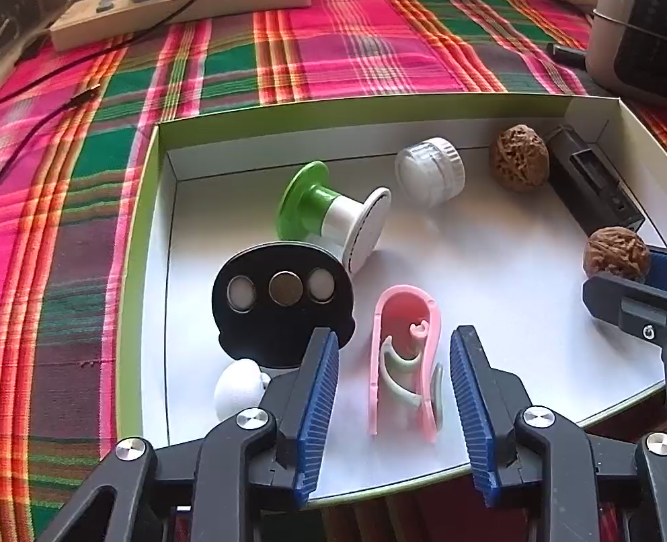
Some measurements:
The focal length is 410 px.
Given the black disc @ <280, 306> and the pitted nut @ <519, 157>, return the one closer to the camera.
black disc
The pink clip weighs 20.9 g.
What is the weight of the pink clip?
20.9 g
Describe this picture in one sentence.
Gripper jaws with blue pads hover over a shallow white box with green edges that holds walnuts, a pink clip, a green and white spool-like object and other small items, all on a colourful plaid cloth.
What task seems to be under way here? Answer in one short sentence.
A gripper seems to be reaching to pick up an item from a shallow box.
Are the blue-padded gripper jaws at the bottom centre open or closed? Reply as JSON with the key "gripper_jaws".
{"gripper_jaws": "open"}
